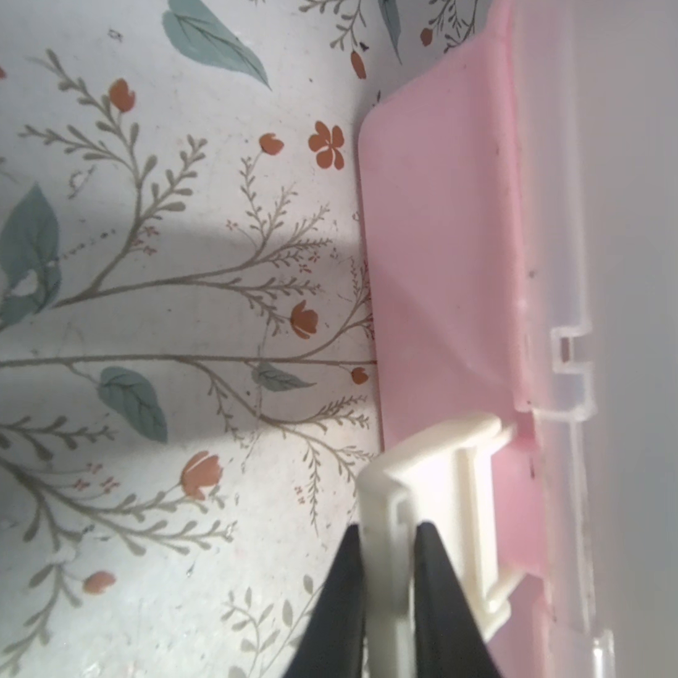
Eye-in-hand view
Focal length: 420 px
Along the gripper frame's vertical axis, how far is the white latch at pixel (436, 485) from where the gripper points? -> up 14mm
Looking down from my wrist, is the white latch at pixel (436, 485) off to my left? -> no
